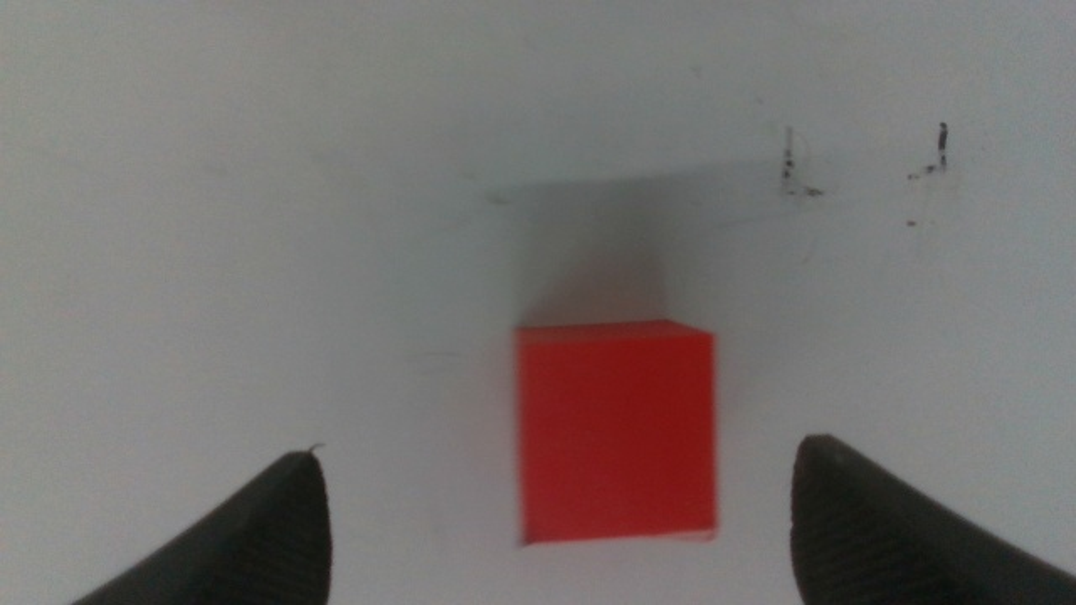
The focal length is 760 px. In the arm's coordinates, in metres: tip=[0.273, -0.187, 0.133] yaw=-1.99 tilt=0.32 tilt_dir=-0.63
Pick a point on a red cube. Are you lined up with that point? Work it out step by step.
Red cube: at (617, 434)
Going straight down, the gripper lands at: (544, 412)
Offset right in the picture ~ 0.017 m
Offset up in the picture ~ -0.006 m
Picture right, in the arm's axes = (cos(yaw), sin(yaw)) = (cos(-1.99), sin(-1.99)) = (-0.407, -0.913)
Picture up, in the arm's axes = (-sin(yaw), cos(yaw)) = (0.913, -0.407)
Move = offset right * picture right + offset up * picture up = 0.017 * (-0.407, -0.913) + (-0.006) * (0.913, -0.407) = (-0.012, -0.013) m
New position = tip + move = (0.273, -0.187) + (-0.012, -0.013) = (0.261, -0.200) m
Length of the move = sqrt((-0.012)**2 + (-0.013)**2) = 0.018 m
Lined up (within 0.02 m)? 0.018 < 0.02, so yes
